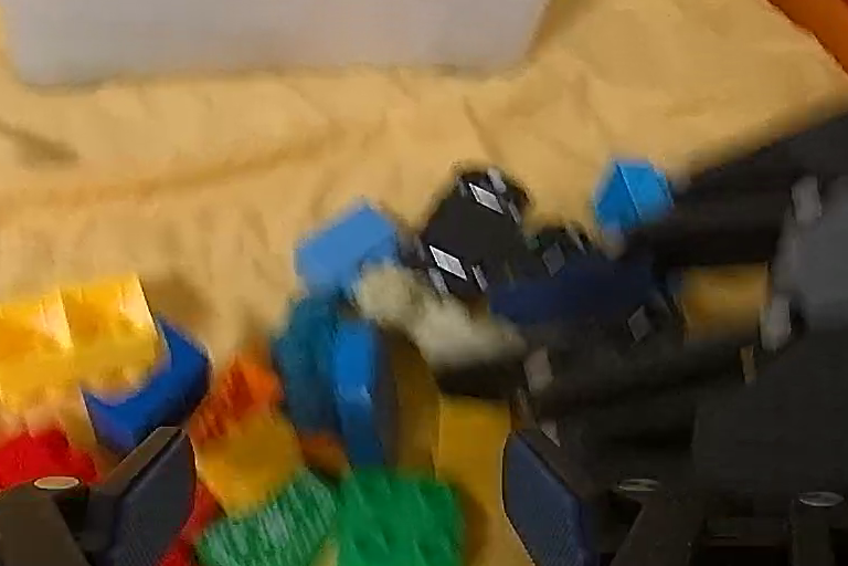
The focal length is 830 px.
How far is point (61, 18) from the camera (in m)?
0.300
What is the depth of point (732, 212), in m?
0.175
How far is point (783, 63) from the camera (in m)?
0.369
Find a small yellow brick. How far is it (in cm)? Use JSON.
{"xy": [246, 464], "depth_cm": 19.0}
